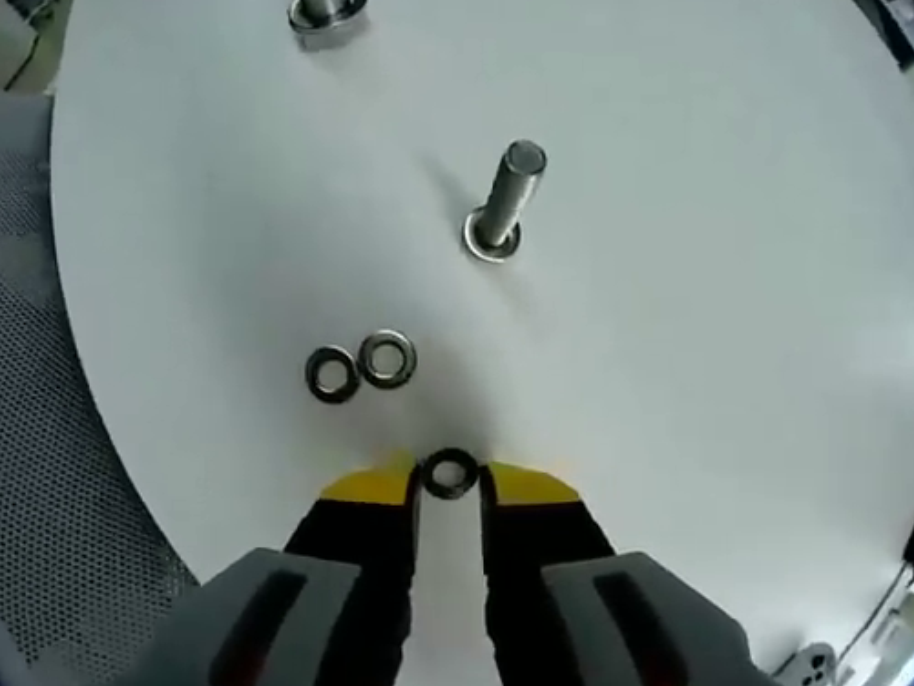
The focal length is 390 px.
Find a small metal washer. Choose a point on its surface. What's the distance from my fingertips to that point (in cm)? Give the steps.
Where the fingertips would meet: pixel (464, 454), depth: about 12.8 cm
Small metal washer: pixel (387, 338), depth: about 13.2 cm
Ahead = object depth - fingertip depth = 13.2 - 12.8 = 0.4 cm
Right of the fingertips: about -2.7 cm
Down from the fingertips: about -4.1 cm
Distance = sqrt(ahead^2 + right^2 + down^2) = sqrt(0.4^2 + (-2.7)^2 + (-4.1)^2) = 4.9 cm
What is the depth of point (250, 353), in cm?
13.1
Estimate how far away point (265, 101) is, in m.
0.145
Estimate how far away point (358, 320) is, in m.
0.133
